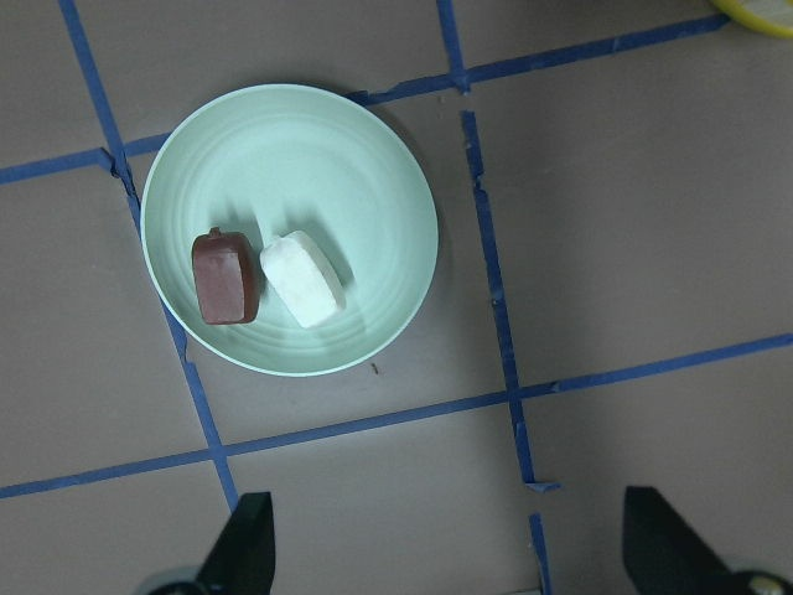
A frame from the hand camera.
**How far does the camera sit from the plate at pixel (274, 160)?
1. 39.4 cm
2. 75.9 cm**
1.

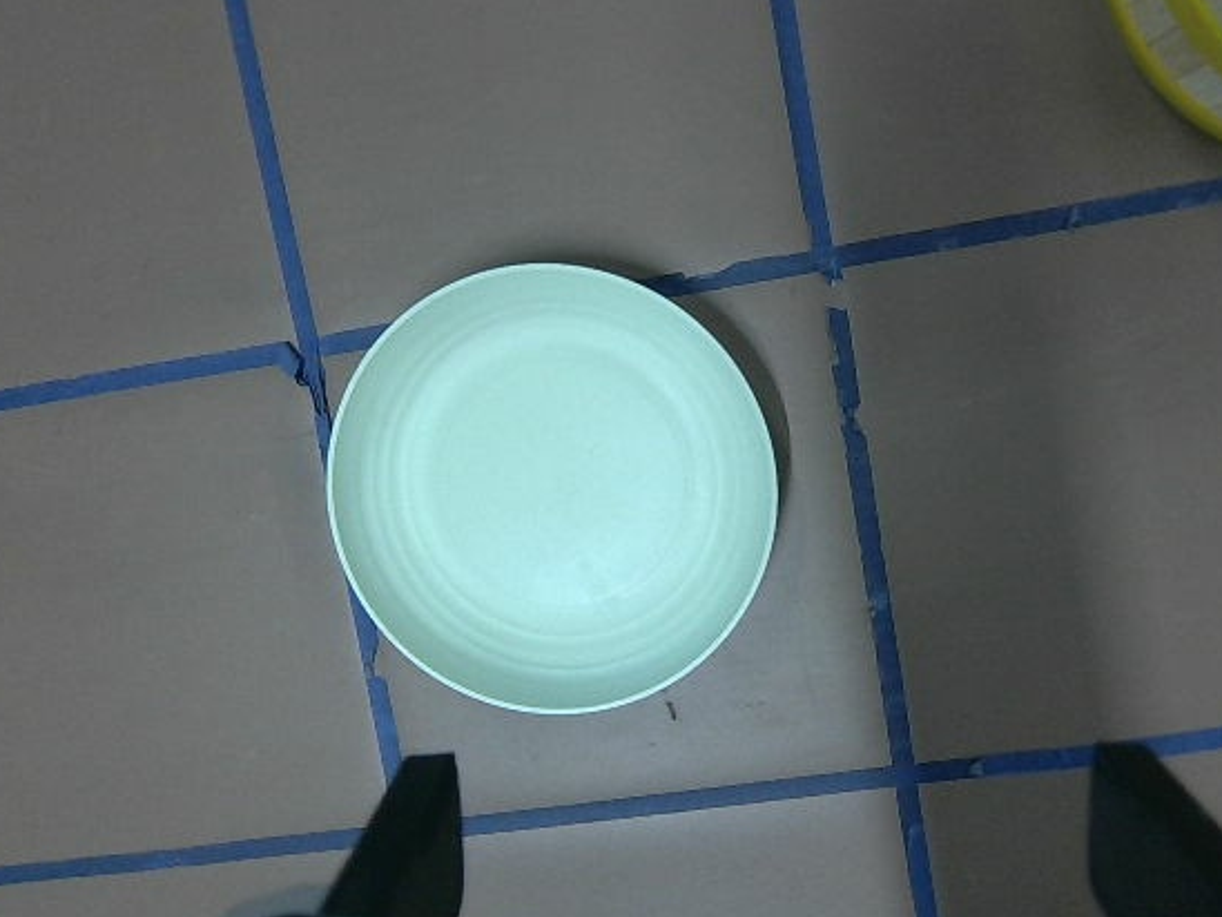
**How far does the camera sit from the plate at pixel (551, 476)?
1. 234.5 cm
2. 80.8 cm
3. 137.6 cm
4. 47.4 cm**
4.

